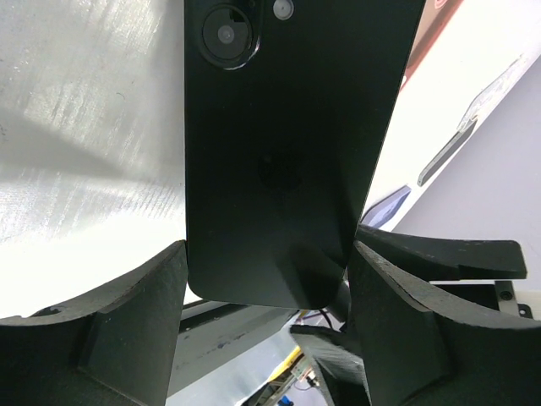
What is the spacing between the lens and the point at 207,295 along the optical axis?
0.15m

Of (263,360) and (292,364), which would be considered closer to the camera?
(263,360)

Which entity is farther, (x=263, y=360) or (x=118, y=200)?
(x=263, y=360)

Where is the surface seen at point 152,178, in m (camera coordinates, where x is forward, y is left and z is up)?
(0.143, 0.052, 0.013)

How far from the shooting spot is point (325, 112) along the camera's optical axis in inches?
4.15

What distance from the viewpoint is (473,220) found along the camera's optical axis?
789 millimetres

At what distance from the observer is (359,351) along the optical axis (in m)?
0.14

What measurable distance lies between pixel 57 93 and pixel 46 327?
0.07 m

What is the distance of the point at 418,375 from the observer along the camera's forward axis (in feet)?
0.25

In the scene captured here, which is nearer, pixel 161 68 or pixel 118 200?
pixel 161 68

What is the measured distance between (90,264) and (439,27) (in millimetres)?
262

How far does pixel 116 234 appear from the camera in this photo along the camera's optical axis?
15.0cm

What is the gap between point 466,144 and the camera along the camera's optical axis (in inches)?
31.26

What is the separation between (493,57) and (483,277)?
0.37m

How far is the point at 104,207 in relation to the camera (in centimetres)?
13.5

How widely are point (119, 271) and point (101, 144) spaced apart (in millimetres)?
80

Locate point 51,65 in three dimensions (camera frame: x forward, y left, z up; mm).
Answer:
(89, 60, 39)

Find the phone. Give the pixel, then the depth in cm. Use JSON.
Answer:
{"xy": [287, 153], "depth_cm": 11.3}
